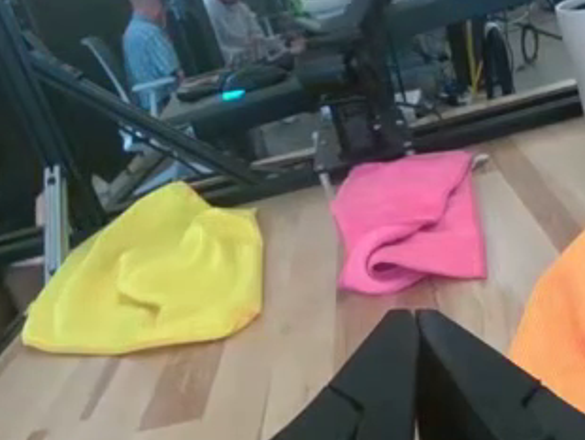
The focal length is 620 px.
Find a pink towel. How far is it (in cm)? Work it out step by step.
Location: (402, 206)
Edges: (339, 232), (476, 215)
Apparent size = sqrt((476 - 339)^2 + (232 - 215)^2) = 138 px
True size: about 12.4 cm
Depth = focal length * true size / apparent size = 620 * 12.4 / 138 = 55.7 cm
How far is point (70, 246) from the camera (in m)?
0.759
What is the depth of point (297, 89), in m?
1.079
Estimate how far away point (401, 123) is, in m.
0.748
